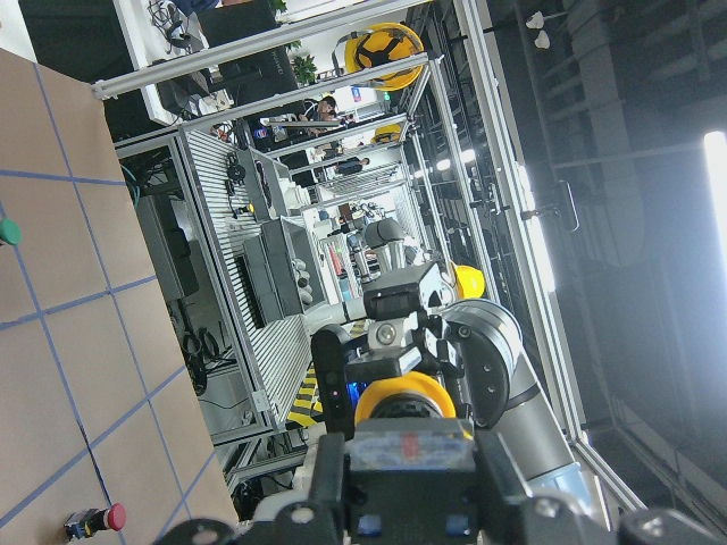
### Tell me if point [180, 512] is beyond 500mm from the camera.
Yep

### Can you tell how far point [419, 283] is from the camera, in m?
0.327m

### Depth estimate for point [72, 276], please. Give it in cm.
91.6cm

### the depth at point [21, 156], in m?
0.871m

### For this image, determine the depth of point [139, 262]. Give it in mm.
1155mm

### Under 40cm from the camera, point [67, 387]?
Nope

